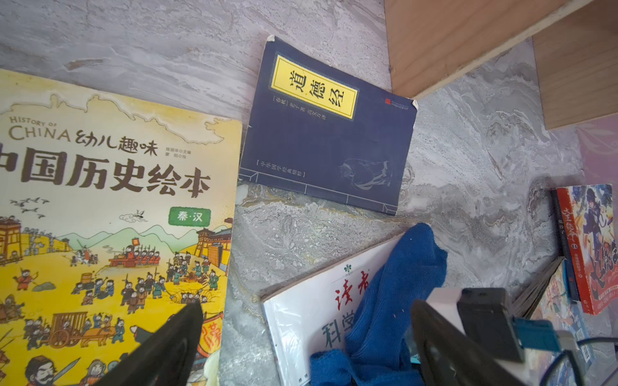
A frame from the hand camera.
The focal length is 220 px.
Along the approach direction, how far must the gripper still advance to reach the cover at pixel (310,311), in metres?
0.078 m

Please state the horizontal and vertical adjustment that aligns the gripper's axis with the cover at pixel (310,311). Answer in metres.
right 0.003 m, down 0.109 m

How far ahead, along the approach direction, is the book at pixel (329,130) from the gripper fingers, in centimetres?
16.8 cm

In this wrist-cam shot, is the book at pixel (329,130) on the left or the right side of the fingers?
right

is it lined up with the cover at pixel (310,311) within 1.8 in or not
no

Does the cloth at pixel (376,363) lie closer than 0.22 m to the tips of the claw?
yes

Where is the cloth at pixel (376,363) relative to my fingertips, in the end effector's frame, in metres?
right 0.066 m, down 0.140 m, forward 0.050 m

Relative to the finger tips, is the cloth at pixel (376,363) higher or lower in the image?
lower

